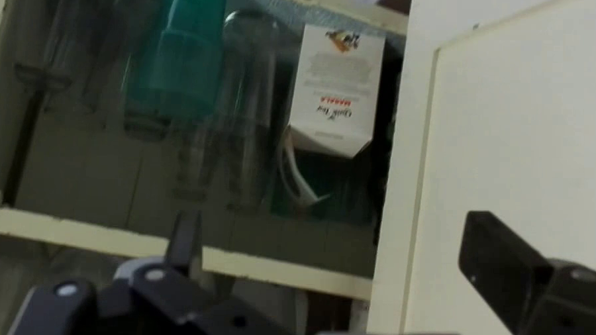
Ignore everything else; how wide is the white box, in cm?
9.6 centimeters
how far away is the open cupboard door at [539, 153] from the white box at [337, 89]
(in cm)
24.1 centimeters
Along its longest axis, how long is the white box, in cm?
14.3 centimeters
How far away does the open cupboard door sit from the point where this was shot, in cm?
34.8 centimeters
